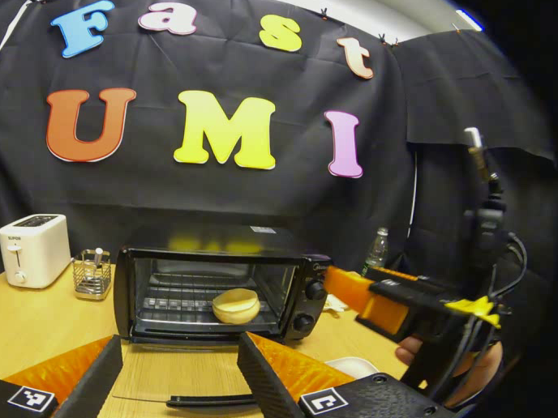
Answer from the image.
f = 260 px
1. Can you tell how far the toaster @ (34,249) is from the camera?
Maybe 0.361 meters.
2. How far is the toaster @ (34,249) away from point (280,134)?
Roughly 0.875 meters.
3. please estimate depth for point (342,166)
Roughly 1.023 meters.
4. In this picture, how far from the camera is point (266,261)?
The depth is 0.391 meters.
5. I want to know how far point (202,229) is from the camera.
I'd say 0.514 meters.
